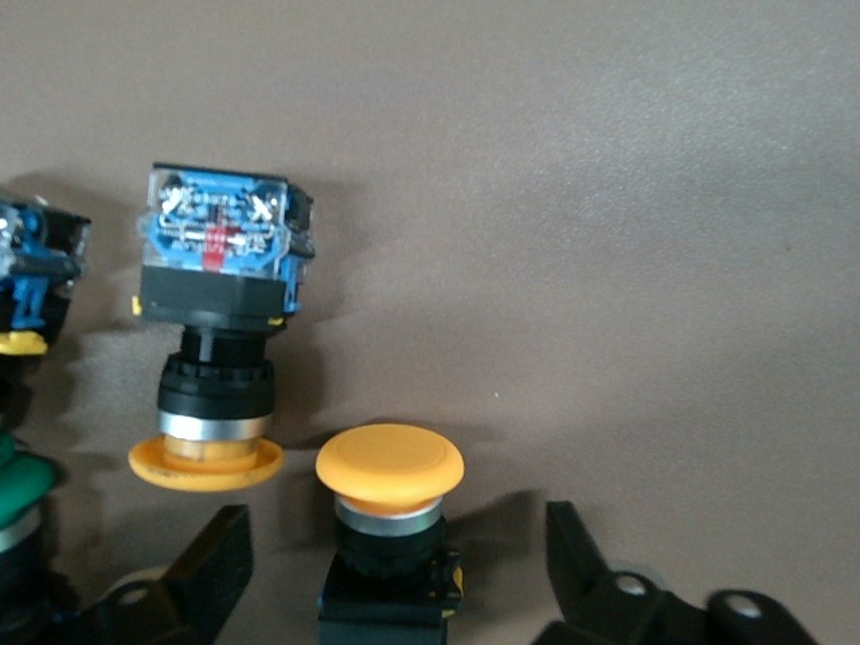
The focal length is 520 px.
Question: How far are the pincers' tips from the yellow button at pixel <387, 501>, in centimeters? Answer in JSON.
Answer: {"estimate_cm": 3.8}

